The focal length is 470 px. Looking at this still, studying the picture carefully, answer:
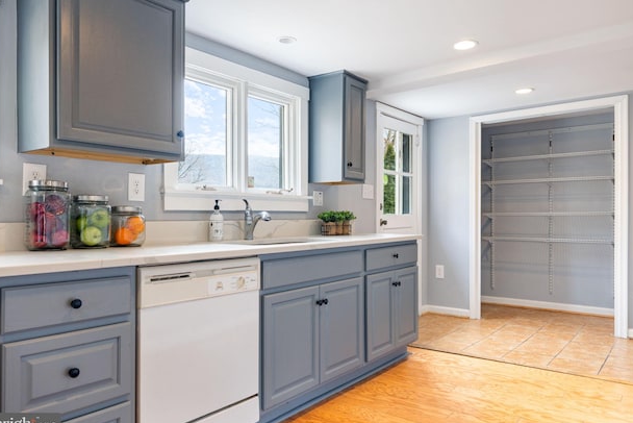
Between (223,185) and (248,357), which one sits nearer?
(248,357)

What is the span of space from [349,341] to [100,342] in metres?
1.52

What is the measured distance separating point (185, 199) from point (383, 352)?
5.22 ft

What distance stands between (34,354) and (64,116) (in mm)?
890

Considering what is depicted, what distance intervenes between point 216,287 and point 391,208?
2.78m

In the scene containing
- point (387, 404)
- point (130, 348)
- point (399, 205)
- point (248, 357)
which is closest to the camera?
point (130, 348)

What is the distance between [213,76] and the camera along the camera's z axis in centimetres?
286

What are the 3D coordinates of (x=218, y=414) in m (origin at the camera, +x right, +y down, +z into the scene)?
(-0.41, 0.85, 1.99)

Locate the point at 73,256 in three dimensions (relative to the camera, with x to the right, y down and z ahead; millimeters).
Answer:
(-848, 158, 1655)

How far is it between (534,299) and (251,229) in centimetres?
379

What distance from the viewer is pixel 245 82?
120 inches

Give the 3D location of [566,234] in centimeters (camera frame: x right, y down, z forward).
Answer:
(269, 25, 503)

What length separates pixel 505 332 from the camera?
414 centimetres

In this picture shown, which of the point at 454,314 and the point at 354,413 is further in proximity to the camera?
the point at 454,314

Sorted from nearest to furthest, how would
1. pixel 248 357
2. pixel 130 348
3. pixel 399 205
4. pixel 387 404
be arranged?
pixel 130 348 < pixel 248 357 < pixel 387 404 < pixel 399 205

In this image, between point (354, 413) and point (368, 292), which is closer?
point (354, 413)

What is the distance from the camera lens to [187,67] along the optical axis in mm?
2683

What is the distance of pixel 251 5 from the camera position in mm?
2383

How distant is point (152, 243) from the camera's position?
7.98 feet

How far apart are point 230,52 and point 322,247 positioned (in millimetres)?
1365

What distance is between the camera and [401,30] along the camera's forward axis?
2.71 m

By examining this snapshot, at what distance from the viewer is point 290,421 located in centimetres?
240

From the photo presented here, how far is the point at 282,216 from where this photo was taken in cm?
327
